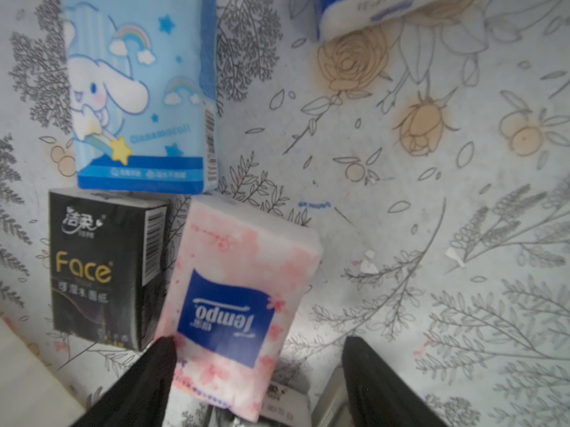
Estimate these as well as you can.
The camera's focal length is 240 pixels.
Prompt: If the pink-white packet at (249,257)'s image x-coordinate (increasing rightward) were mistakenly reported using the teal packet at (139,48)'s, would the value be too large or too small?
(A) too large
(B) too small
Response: (B)

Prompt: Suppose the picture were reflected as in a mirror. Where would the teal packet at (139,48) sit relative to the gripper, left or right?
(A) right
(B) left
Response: (A)

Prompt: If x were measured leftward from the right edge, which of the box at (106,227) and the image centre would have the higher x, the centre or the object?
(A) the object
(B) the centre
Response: (A)

